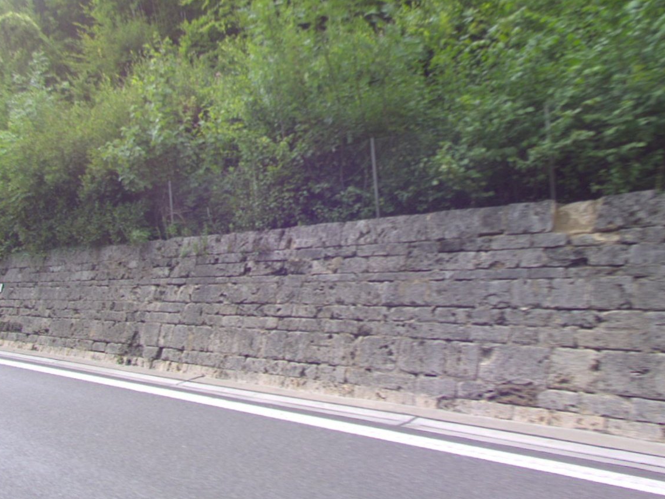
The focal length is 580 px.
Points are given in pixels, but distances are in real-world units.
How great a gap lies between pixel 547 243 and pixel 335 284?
2.78 metres

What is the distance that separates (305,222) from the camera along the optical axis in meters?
9.11

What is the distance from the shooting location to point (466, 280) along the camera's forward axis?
266 inches

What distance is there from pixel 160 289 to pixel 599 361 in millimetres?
7333

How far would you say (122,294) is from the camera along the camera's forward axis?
36.3ft

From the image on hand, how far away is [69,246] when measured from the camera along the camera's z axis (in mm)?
14020

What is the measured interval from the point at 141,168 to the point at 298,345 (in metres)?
5.11

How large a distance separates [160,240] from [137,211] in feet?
2.37

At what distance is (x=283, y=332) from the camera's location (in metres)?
8.19

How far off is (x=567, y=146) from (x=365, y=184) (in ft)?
11.3

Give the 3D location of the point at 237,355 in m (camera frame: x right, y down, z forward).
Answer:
(-1.41, 1.53, 8.55)

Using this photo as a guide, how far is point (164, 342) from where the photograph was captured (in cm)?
972

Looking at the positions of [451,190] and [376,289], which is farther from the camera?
[451,190]

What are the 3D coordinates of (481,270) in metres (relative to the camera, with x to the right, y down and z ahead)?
(1.67, 0.24, 6.68)

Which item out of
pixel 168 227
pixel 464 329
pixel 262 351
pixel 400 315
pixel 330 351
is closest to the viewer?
pixel 464 329

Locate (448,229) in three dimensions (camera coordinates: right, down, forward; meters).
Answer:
(1.37, -0.22, 7.02)

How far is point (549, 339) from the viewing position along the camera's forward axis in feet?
19.5

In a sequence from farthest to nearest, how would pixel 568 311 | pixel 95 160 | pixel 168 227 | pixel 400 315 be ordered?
pixel 95 160
pixel 168 227
pixel 400 315
pixel 568 311

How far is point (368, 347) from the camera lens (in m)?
7.22

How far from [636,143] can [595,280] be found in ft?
5.87

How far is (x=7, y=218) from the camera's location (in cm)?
1521

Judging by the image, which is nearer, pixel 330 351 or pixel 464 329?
pixel 464 329
